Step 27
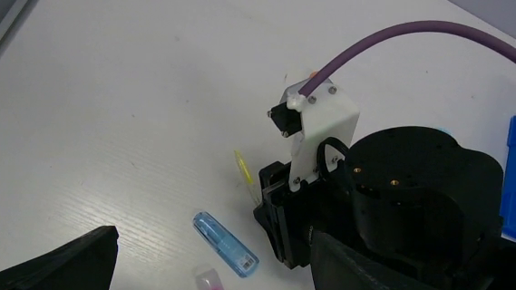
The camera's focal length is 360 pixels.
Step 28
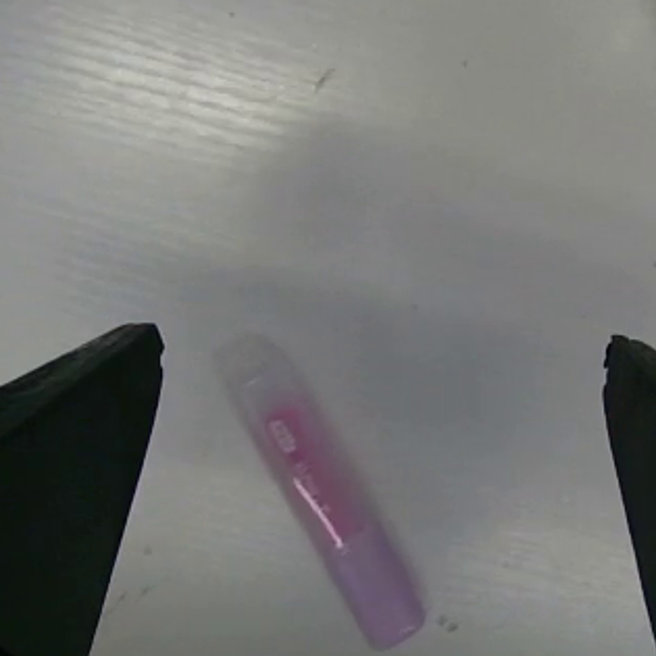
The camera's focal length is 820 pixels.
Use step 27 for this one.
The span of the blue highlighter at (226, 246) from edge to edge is 2.6 cm.
